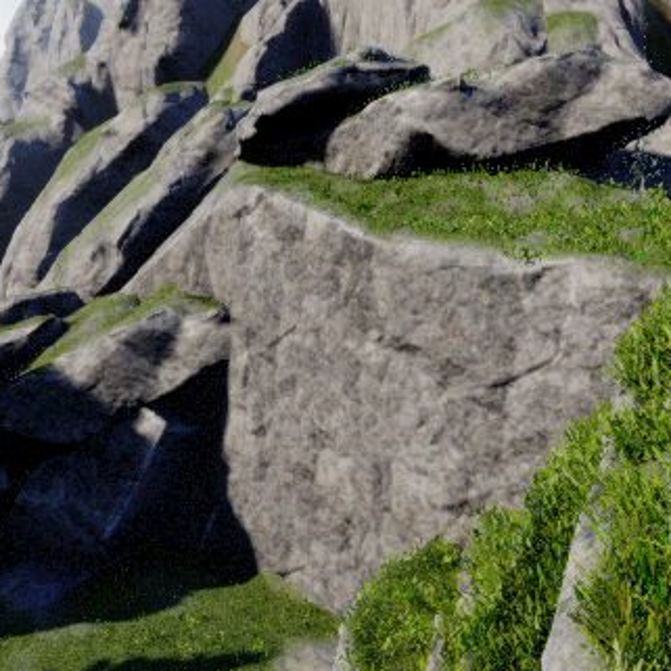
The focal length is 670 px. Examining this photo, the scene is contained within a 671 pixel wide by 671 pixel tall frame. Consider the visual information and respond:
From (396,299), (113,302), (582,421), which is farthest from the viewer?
(113,302)

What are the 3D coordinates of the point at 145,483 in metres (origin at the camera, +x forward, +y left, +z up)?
(32.43, 9.28, -7.00)

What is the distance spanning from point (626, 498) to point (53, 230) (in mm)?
56475

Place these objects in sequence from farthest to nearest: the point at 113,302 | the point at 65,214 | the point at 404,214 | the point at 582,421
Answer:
1. the point at 65,214
2. the point at 113,302
3. the point at 404,214
4. the point at 582,421

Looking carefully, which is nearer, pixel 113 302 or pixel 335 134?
pixel 335 134

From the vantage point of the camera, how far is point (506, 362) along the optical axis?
22.0 metres

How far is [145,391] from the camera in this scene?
32.0 metres

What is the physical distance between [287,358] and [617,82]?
64.1 ft

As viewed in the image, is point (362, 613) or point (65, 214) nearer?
point (362, 613)

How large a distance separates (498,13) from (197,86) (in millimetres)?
33597

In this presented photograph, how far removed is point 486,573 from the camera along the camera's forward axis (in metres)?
20.3

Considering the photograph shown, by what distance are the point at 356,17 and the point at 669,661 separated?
5405 cm

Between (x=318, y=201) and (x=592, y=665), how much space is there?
22.4 meters

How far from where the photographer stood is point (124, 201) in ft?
141

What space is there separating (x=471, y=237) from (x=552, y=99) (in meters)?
12.1

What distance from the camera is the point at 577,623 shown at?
8.22 metres

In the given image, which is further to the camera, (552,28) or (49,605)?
(552,28)

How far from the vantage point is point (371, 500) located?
26948 mm

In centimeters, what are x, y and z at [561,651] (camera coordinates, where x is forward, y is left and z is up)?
(895, -246, -351)

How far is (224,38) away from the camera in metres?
69.3

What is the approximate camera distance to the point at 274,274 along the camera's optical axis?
95.8 ft

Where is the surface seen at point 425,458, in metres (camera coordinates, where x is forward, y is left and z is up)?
(24.60, -2.80, -3.98)

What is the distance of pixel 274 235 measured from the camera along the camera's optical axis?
29.1 m
